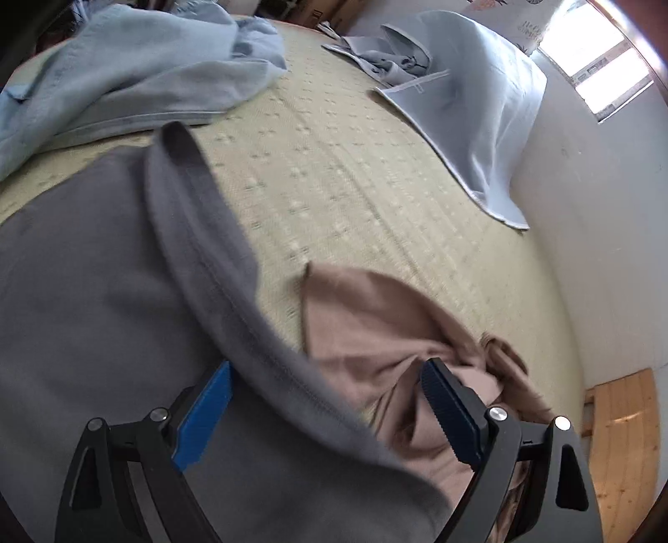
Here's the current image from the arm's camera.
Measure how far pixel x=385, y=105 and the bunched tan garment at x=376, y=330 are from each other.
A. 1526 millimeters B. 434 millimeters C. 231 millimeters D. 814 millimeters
B. 434 millimeters
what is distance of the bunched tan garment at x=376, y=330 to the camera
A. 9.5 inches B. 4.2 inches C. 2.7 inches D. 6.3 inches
D. 6.3 inches
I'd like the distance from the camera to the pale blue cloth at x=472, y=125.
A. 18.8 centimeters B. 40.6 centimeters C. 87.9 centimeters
B. 40.6 centimeters
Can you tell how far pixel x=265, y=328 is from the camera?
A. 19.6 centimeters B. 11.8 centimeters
B. 11.8 centimeters
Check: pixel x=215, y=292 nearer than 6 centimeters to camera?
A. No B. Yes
A. No
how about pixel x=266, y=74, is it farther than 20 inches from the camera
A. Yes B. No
B. No
